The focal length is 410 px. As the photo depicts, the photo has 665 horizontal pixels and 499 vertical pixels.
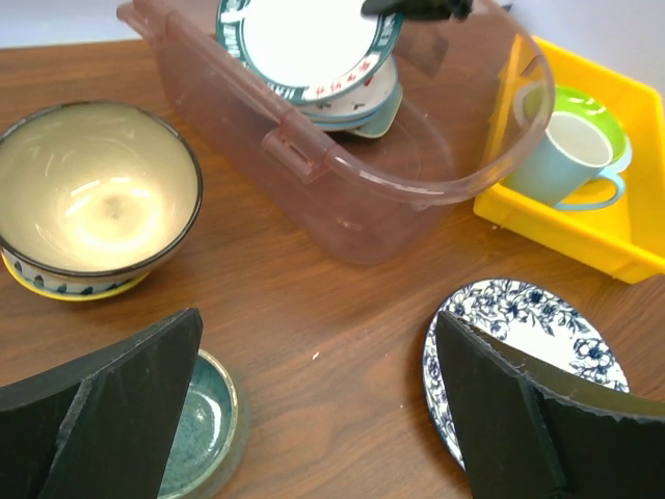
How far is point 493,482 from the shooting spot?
0.316 ft

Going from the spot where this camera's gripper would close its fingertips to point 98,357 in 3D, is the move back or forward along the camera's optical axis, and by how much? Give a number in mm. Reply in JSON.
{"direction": "back", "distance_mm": 52}

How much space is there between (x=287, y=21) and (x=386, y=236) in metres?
0.264

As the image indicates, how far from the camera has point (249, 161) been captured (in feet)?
1.363

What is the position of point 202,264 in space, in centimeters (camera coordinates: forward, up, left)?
(38.8, -1.1, 13.1)

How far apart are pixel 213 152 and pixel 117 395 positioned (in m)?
0.407

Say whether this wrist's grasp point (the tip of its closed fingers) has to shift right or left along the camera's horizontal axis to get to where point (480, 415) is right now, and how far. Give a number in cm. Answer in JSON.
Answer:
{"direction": "right", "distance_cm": 4.5}

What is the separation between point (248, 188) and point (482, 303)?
278 millimetres

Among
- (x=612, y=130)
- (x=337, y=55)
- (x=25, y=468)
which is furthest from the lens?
(x=612, y=130)

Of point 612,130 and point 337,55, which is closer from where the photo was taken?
point 337,55

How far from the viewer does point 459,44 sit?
504 millimetres

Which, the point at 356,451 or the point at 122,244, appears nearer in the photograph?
the point at 122,244

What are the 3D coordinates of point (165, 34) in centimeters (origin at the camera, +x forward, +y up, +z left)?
(32.5, 17.7, 14.1)

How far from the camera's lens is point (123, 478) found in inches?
3.70

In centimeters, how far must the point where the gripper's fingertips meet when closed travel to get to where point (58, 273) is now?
19.3

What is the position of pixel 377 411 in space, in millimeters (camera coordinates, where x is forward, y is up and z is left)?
(354, -139, -34)

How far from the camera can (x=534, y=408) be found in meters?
0.076

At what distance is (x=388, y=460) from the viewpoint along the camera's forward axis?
33.5cm

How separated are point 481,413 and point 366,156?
434 millimetres

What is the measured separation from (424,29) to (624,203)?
1.223ft

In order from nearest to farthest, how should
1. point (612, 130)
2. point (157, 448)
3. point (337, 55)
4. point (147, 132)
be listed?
point (157, 448), point (147, 132), point (337, 55), point (612, 130)

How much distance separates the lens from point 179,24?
12.35 inches

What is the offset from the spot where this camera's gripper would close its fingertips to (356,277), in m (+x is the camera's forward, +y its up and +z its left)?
(0.270, 0.000, -0.026)

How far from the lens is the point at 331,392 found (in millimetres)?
354

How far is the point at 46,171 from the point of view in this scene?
0.274 meters

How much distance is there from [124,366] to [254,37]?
0.428 metres

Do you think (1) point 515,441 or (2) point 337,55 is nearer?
(1) point 515,441
